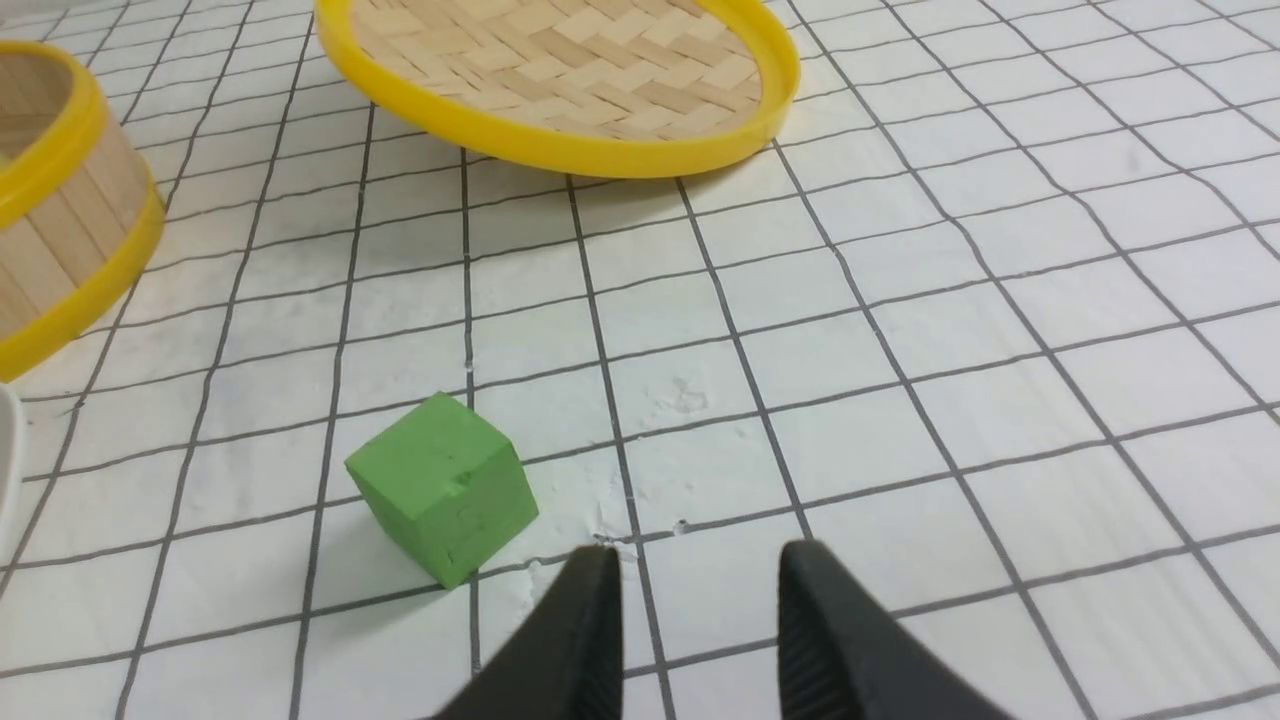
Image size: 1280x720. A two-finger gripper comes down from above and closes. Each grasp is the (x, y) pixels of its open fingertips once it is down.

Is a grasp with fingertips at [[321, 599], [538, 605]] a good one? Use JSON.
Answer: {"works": false, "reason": "slips"}

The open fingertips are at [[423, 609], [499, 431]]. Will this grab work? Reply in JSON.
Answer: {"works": true}

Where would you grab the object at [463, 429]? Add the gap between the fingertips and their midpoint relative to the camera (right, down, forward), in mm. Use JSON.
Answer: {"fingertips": [[353, 519], [555, 515]], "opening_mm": 62, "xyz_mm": [-61, 41, 267]}

